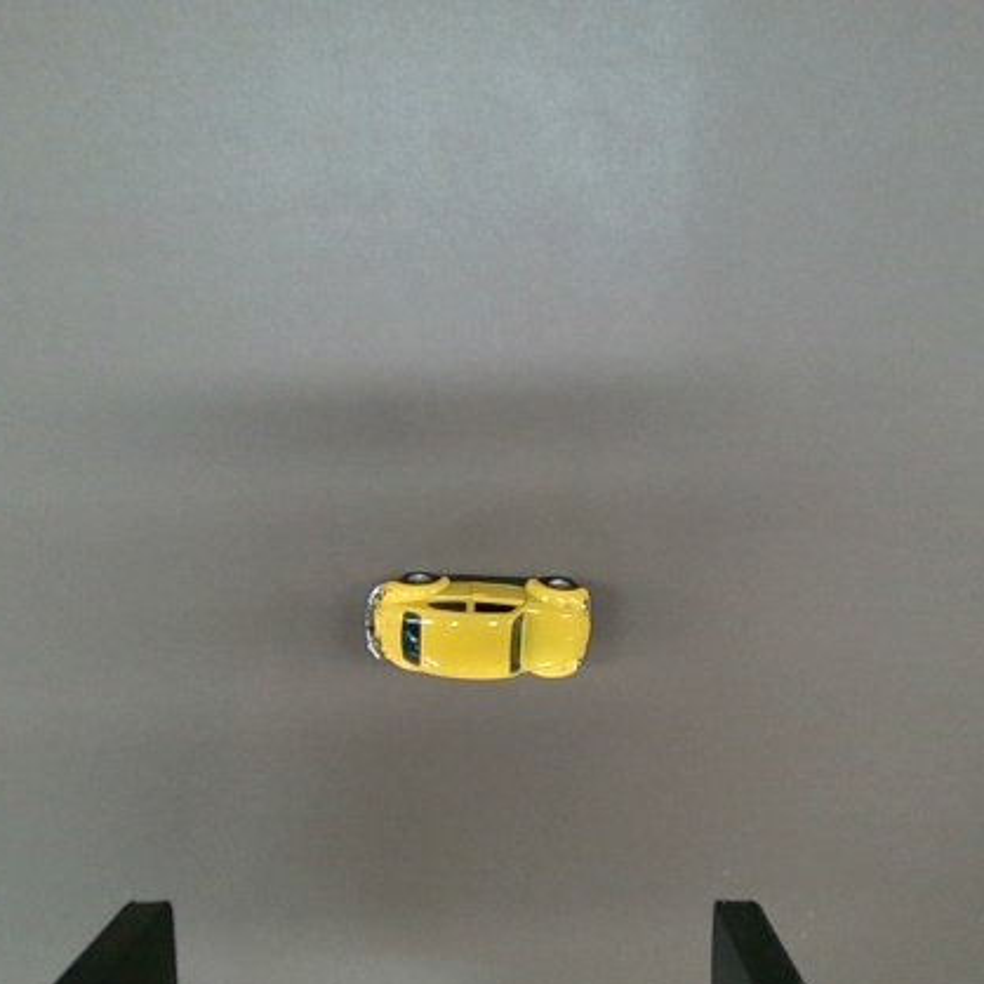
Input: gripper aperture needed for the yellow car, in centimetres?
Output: 4.8 cm.
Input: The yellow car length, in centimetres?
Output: 10.8 cm.
